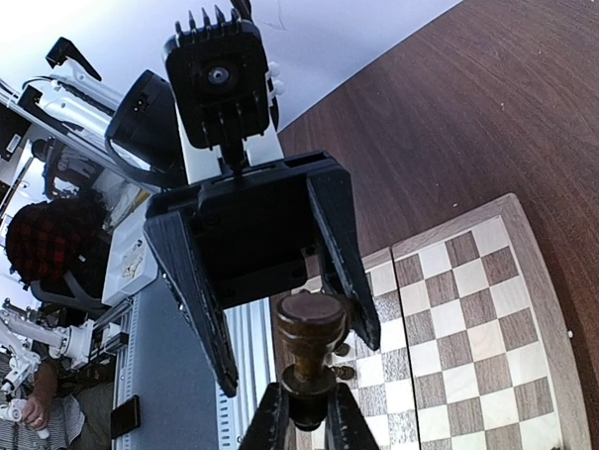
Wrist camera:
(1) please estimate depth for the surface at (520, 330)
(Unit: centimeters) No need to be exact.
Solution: roughly 23 cm
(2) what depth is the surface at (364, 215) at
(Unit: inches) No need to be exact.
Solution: roughly 17 in
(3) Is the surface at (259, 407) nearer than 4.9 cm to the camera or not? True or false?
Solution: false
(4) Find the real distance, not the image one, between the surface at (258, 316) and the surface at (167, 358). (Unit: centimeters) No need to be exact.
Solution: roughly 26 cm
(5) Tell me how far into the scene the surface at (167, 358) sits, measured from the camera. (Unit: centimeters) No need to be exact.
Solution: roughly 59 cm
